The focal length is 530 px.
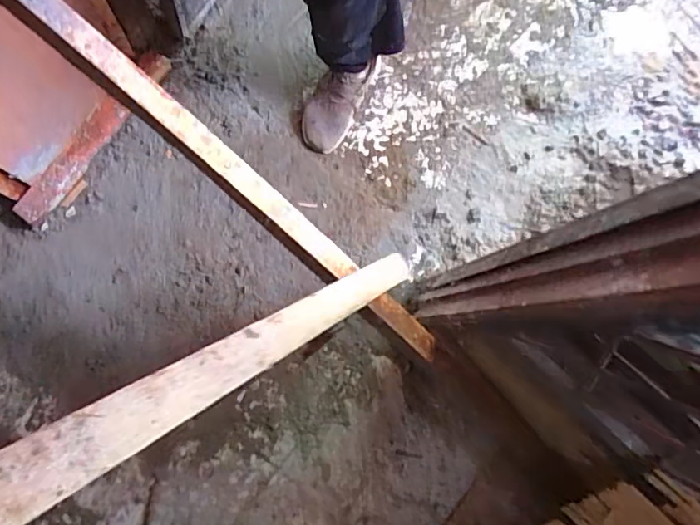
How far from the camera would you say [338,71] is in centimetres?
106.4

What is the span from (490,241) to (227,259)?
560mm

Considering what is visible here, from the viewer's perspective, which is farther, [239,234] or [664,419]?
[239,234]

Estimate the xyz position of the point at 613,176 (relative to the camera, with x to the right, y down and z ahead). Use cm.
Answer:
(56.1, -19.2, 121.7)

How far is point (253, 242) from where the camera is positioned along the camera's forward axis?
107.3cm

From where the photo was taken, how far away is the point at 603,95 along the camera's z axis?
125.8cm

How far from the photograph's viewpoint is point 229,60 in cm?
115.3

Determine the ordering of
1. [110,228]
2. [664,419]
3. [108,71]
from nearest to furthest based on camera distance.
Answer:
[108,71], [664,419], [110,228]

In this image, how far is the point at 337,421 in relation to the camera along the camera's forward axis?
1.058 meters

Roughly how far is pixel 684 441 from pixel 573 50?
3.034 ft

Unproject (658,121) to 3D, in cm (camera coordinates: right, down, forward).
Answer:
(67.1, -31.6, 124.4)

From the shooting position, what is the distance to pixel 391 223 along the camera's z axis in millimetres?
1135

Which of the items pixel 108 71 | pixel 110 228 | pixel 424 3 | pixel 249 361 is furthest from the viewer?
pixel 424 3

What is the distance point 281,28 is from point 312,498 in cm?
100.6

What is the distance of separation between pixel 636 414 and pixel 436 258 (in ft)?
1.671

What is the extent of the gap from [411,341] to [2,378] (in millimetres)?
803

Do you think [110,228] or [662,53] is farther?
[662,53]

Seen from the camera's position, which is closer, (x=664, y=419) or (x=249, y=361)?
(x=249, y=361)

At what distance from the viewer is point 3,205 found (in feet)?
3.198

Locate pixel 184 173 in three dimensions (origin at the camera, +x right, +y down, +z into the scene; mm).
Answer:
(-354, -190, 1074)

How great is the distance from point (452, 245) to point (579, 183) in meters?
0.315

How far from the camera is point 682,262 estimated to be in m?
0.359

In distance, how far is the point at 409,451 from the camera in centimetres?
106.3
